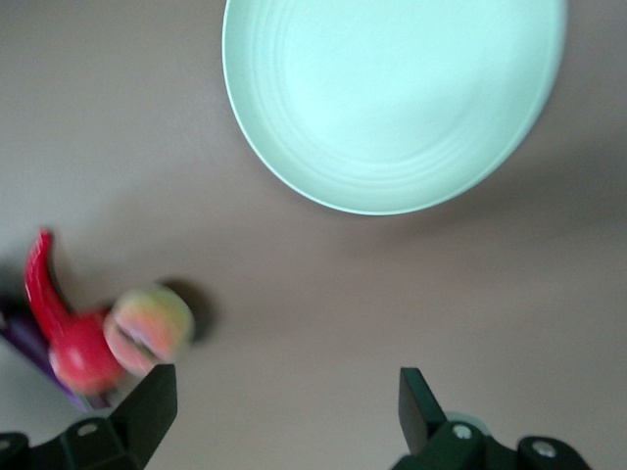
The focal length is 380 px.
To aim at the green plate at column 382, row 107, where should the TCP go, across and up or down? Roughly is fine. Reply in plain English.

6 centimetres to the right and 14 centimetres up in the end effector's frame.

Along the gripper's axis, how far is the green plate at column 382, row 107 ahead of the jaws? Roughly is fine. Reply in plain English.

Looks like 14 centimetres.

